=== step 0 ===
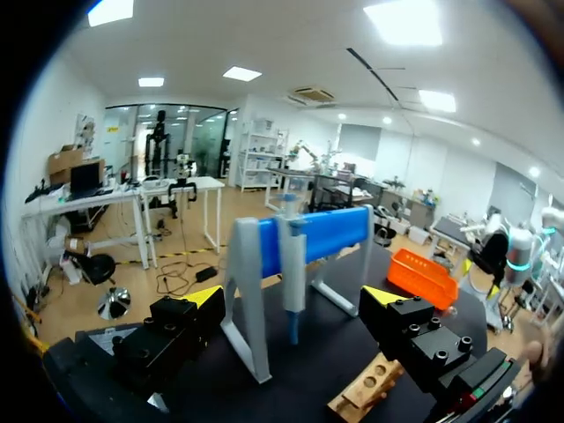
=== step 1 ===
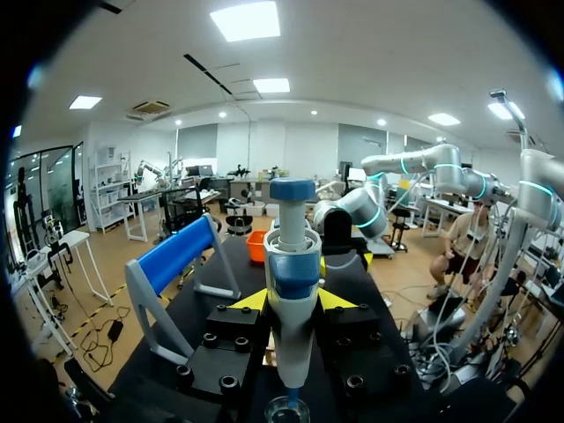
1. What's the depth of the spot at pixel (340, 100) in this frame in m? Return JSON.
{"result_m": 3.28}
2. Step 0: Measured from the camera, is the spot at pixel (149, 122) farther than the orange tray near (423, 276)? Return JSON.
{"result": true}
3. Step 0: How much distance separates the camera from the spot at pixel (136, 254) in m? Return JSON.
{"result_m": 1.48}
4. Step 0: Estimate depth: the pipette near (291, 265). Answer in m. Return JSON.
{"result_m": 0.21}
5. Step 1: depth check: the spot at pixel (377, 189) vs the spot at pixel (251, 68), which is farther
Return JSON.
{"result": "spot at pixel (251, 68)"}
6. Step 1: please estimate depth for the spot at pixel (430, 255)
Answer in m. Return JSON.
{"result_m": 2.41}
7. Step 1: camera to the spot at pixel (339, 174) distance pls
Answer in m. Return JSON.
{"result_m": 5.38}
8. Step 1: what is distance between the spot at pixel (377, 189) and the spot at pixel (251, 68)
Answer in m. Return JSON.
{"result_m": 2.66}
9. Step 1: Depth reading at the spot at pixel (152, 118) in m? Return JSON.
{"result_m": 3.30}
